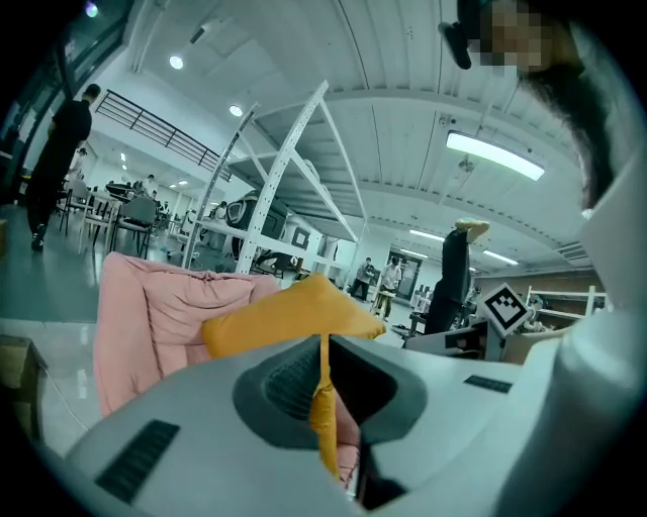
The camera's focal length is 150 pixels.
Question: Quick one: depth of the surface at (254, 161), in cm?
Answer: Roughly 62.5 cm

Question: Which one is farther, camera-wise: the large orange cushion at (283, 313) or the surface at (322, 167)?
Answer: The surface at (322, 167)

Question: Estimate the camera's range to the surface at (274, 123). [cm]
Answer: Roughly 85.9 cm

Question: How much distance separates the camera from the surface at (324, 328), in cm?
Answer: Roughly 40.7 cm

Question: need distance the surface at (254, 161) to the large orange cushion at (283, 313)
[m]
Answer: Roughly 0.705 m

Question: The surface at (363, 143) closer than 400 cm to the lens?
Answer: Yes

